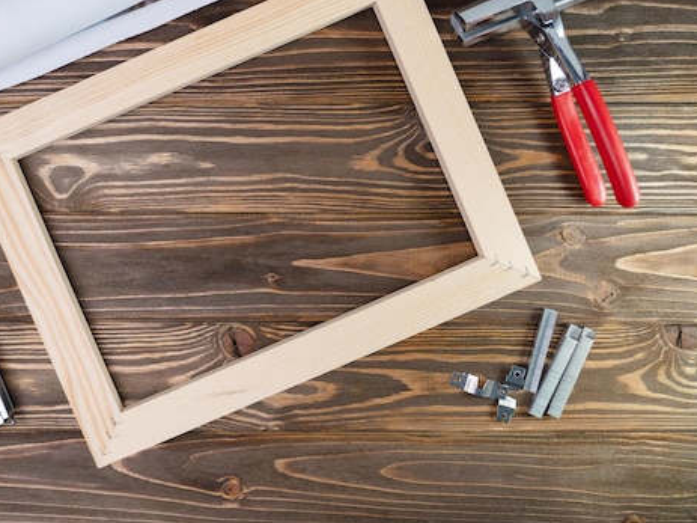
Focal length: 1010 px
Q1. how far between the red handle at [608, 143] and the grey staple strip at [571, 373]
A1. 19.7 cm

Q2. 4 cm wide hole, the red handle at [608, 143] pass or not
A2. yes

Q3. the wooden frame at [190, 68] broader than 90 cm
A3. no

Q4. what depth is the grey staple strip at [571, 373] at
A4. 85.3 cm

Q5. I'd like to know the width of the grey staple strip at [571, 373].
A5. 1.1 cm

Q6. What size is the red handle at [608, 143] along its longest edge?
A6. 10.6 cm

